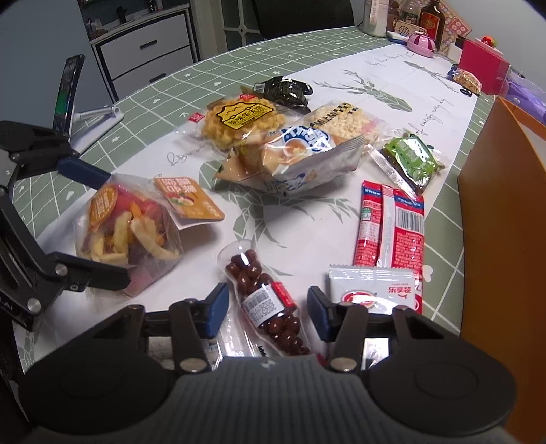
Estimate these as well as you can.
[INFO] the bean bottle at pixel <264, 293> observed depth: 15 centimetres.
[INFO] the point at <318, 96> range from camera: 34 centimetres.
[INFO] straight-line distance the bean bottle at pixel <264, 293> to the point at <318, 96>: 31 centimetres.
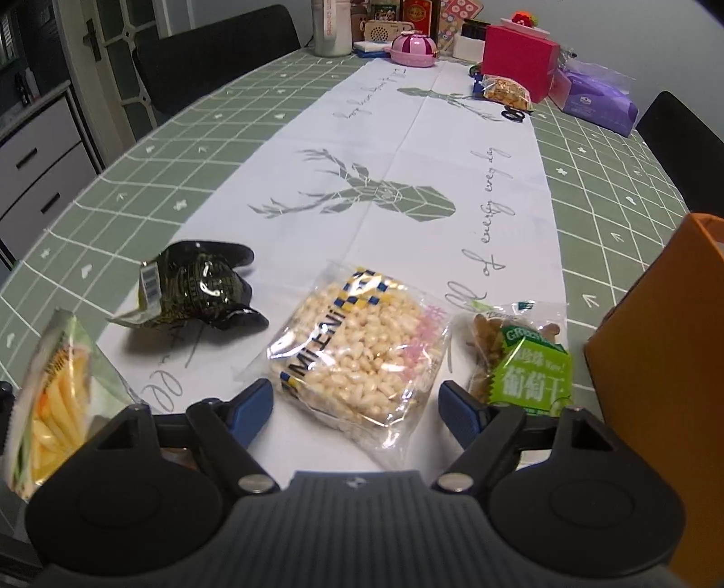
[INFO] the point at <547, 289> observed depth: 21 centimetres.
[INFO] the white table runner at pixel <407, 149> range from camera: 31 centimetres.
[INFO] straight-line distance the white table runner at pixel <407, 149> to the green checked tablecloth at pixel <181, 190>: 23 centimetres.
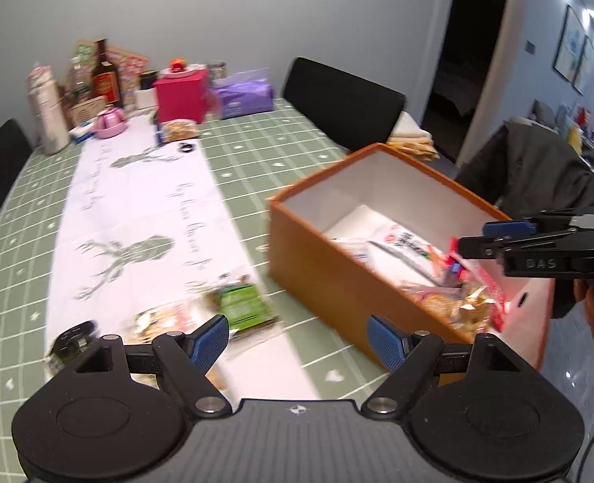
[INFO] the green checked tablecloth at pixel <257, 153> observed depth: 57 centimetres.
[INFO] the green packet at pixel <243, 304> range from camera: 30 centimetres.
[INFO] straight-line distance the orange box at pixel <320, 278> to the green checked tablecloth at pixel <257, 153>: 37 centimetres.
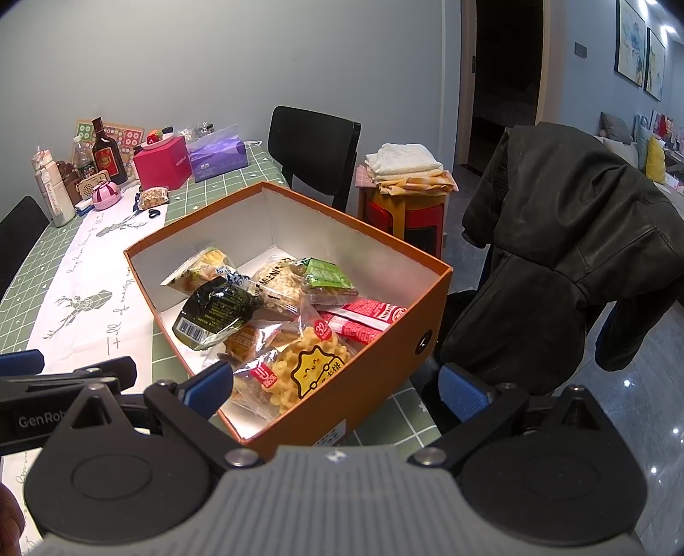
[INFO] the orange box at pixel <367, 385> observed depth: 22 centimetres.
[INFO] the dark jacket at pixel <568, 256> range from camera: 45 centimetres.
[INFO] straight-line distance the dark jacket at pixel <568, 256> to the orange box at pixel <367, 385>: 46 centimetres.
